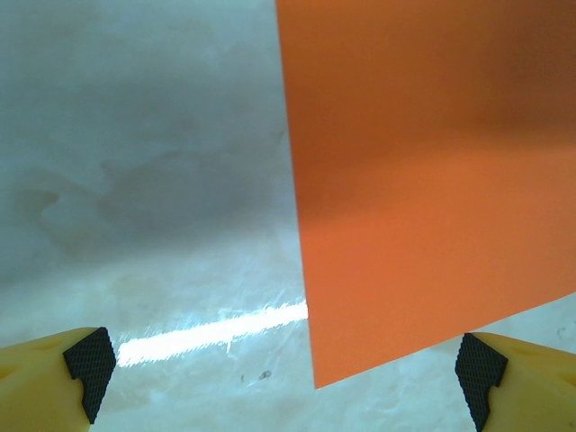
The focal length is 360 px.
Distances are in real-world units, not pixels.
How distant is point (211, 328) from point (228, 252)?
0.104ft

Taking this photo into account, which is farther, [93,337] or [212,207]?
[212,207]

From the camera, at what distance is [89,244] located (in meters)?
0.12

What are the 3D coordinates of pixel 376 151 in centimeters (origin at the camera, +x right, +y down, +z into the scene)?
(4.1, -2.9, 15.5)

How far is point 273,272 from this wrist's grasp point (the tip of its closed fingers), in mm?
54

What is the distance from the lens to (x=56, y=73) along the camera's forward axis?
0.360 feet

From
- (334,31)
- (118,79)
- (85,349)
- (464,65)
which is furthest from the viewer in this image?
(464,65)

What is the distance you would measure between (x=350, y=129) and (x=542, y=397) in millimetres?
111

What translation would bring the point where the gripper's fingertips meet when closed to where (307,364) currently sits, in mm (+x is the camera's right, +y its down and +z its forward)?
(11, 31, 66)

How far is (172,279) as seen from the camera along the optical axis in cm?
13.2

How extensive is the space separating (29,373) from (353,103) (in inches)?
5.37

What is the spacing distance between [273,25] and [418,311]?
0.481 feet

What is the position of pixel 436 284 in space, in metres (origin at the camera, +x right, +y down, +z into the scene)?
(0.079, 0.034, 0.180)

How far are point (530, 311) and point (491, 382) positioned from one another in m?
0.17

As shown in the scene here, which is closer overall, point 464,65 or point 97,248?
point 97,248

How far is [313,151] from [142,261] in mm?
78

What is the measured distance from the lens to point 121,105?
0.12m

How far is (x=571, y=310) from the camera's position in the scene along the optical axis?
224 millimetres

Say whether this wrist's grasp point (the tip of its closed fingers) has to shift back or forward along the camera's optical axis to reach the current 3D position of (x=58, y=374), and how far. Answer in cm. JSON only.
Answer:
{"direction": "back", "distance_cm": 2.0}

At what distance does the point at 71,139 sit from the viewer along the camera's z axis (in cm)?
11.4

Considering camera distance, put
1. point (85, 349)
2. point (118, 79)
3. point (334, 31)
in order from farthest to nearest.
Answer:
1. point (334, 31)
2. point (118, 79)
3. point (85, 349)

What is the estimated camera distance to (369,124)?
15.1 cm

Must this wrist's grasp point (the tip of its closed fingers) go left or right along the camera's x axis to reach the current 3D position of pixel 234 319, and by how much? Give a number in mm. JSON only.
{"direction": "left", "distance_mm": 20}

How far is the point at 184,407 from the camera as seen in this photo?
5.57 inches

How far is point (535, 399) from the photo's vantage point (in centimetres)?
6.7

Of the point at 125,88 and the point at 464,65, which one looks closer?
the point at 125,88

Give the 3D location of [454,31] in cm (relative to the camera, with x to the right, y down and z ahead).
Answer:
(7.9, -8.6, 16.0)
